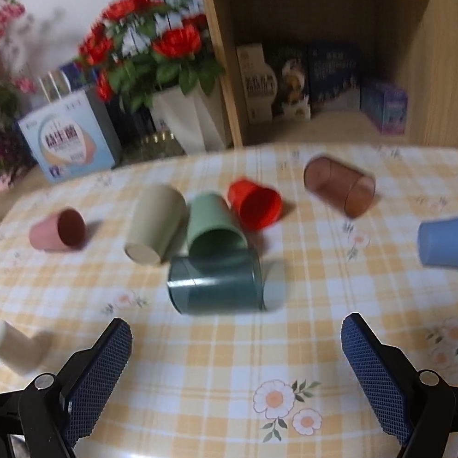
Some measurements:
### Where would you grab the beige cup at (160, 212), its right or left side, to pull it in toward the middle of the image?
Right.

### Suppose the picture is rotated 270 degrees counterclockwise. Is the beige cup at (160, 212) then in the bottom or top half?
Top.

